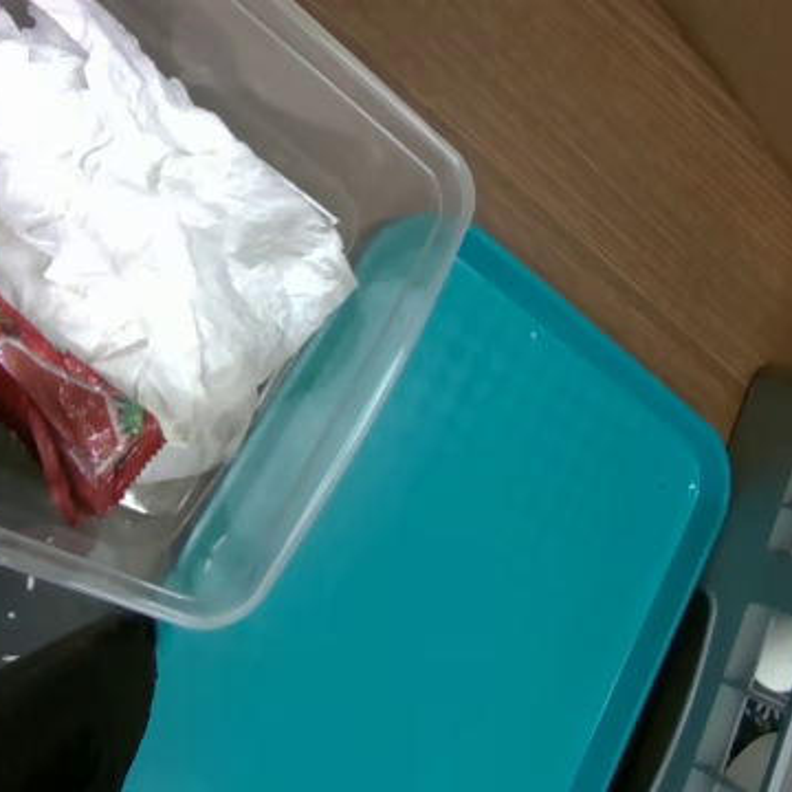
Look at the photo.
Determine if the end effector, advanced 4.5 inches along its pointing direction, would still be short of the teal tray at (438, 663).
Yes.
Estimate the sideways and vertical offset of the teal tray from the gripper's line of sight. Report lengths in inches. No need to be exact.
left 1 / down 9
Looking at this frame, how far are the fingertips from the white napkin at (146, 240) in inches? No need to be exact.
9
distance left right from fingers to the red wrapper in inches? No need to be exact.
left 6
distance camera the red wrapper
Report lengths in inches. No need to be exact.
10
